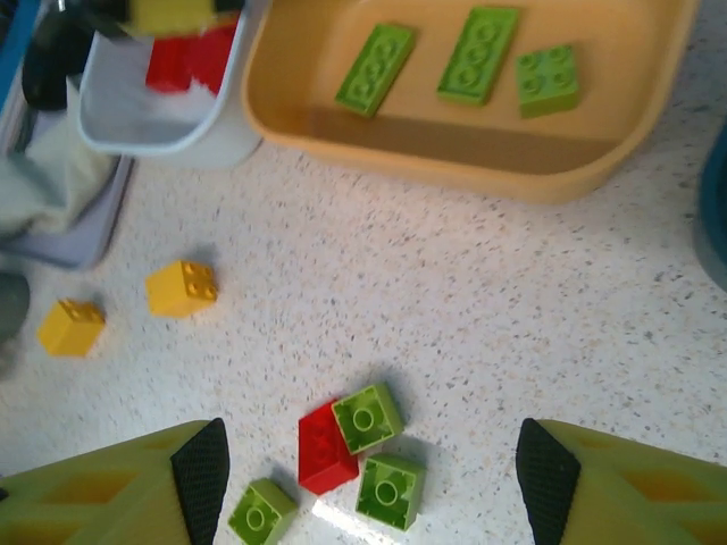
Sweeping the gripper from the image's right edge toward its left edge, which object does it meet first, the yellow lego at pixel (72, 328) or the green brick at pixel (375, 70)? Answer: The green brick
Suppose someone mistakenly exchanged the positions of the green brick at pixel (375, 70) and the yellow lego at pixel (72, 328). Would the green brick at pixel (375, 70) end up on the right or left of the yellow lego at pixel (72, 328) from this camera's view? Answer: Left
